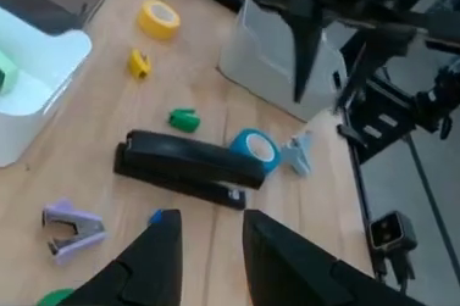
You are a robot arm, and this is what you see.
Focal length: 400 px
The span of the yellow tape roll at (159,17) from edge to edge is 2 inches.
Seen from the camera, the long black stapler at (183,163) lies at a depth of 15 inches.
